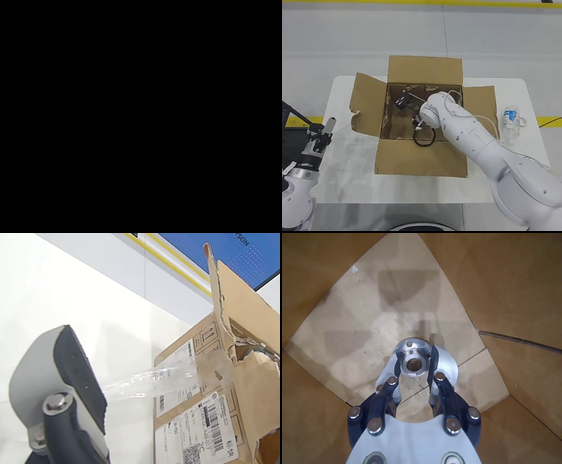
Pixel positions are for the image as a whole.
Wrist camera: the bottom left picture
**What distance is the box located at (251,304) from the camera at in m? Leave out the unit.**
0.45

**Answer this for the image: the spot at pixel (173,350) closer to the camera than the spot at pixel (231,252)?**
Yep

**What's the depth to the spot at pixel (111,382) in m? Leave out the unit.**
0.39

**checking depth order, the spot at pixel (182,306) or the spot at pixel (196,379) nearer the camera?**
spot at pixel (196,379)

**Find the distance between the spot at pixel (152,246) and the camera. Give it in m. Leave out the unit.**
2.14

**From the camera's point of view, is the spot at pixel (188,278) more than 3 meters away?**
Nope

